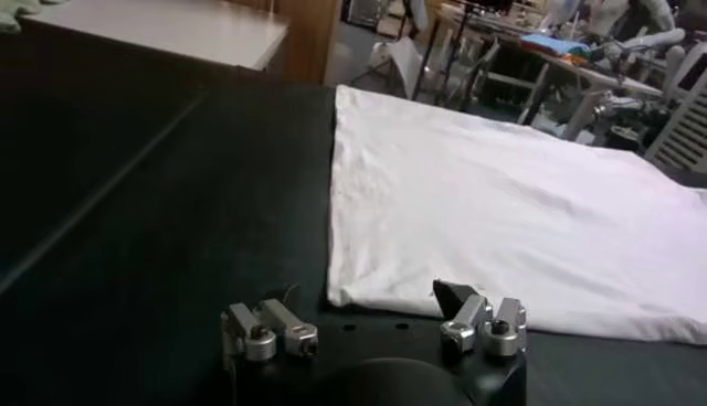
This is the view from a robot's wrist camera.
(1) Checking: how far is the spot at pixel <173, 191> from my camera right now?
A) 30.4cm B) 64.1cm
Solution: A
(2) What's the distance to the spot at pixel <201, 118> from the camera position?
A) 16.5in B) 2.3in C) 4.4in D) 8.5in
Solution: A
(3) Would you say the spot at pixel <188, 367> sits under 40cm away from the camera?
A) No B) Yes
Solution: B
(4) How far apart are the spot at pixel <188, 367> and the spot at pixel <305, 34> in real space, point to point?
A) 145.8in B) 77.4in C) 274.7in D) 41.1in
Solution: D
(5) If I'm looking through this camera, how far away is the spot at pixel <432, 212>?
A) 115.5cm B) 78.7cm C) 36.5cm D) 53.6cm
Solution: C
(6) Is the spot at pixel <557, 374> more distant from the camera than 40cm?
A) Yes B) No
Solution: B
